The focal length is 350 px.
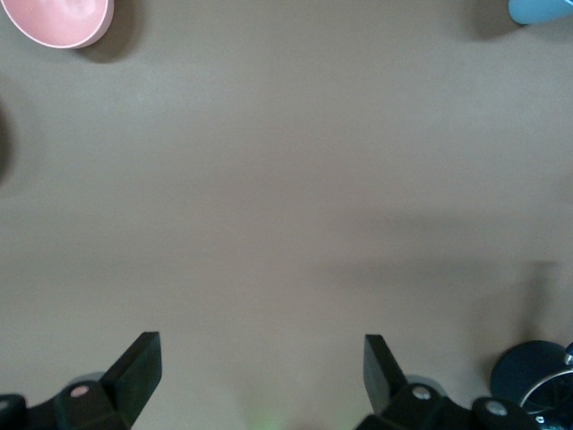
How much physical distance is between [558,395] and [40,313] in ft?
2.80

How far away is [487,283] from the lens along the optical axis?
0.58 metres

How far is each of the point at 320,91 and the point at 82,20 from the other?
341 millimetres

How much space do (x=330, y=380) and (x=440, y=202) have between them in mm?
362

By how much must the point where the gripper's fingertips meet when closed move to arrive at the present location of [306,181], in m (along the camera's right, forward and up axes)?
(0.038, 0.372, 0.114)

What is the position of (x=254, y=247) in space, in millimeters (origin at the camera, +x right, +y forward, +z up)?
(-55, 561, -50)

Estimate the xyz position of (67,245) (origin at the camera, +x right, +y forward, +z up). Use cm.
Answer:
(-36.0, 56.0, -4.8)

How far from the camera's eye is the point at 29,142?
0.52 m

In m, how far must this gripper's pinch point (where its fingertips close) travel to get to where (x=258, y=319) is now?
0.44

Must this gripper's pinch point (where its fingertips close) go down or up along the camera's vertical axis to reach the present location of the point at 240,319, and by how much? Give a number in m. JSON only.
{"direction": "down", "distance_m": 0.116}

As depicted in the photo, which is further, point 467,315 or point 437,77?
point 467,315

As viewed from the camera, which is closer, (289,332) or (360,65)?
(360,65)

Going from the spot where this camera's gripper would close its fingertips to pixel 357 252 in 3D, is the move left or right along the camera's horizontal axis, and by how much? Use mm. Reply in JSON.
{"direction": "right", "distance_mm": 122}

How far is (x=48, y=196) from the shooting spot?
0.54 metres

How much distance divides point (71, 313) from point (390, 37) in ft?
2.21

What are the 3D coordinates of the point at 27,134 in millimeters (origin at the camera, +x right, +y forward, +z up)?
(-396, 519, 124)

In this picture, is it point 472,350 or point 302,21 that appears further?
point 472,350

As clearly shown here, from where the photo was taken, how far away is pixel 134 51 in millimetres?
492

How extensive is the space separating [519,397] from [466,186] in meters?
0.34

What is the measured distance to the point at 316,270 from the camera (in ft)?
1.87

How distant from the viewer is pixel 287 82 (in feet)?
1.65

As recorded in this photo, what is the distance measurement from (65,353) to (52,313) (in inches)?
3.05

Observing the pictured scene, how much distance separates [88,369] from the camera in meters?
0.61

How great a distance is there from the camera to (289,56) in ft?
1.62

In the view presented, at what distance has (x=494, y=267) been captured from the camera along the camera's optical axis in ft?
1.87
